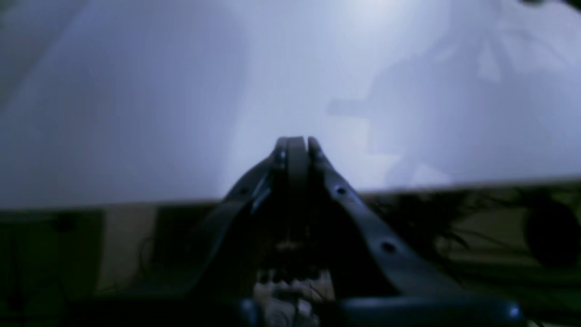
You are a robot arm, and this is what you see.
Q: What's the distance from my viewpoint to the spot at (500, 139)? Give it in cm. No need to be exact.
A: 20 centimeters
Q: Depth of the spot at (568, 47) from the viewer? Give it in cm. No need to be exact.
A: 22 centimeters
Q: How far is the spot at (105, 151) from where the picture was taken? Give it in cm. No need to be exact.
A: 23 centimeters
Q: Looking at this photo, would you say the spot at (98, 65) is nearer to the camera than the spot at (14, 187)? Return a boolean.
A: false
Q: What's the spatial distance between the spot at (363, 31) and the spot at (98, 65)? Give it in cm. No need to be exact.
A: 29 centimeters
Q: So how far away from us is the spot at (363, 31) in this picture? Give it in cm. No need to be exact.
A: 25 centimeters
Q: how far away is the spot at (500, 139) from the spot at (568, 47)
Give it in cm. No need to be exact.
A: 12 centimeters
